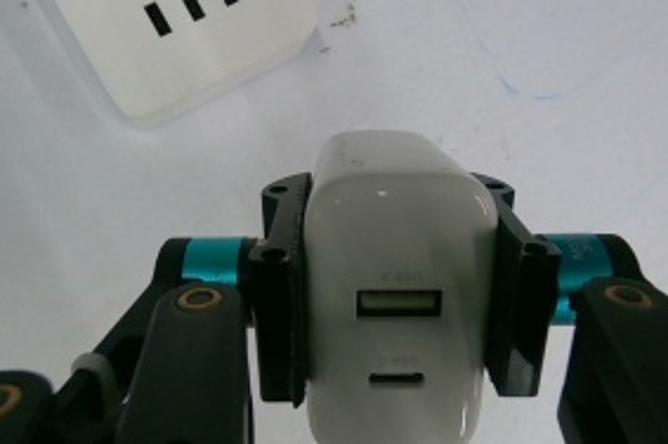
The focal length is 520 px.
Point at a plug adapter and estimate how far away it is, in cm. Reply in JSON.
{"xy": [400, 211], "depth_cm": 8.6}
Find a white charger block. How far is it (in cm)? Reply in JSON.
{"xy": [185, 5], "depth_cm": 19.1}
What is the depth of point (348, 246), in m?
0.087
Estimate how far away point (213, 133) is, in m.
0.222
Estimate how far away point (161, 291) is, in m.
0.085
